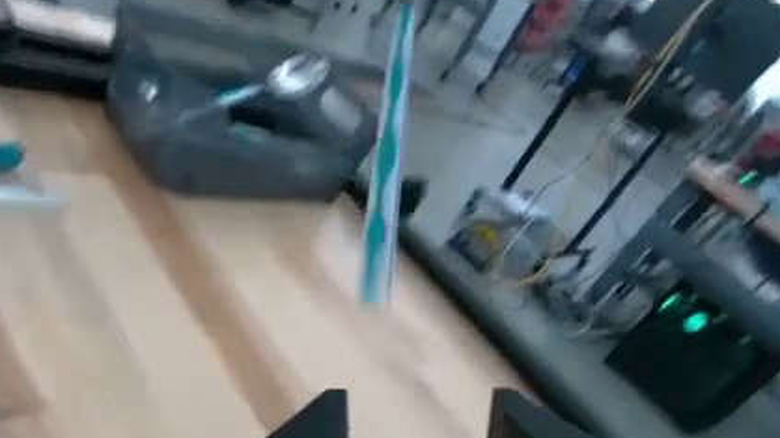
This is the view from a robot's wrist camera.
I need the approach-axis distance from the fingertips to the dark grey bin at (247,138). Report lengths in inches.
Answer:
Around 14.0 in to go.
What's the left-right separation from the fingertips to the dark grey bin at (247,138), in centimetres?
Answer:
About 9.7 cm left.
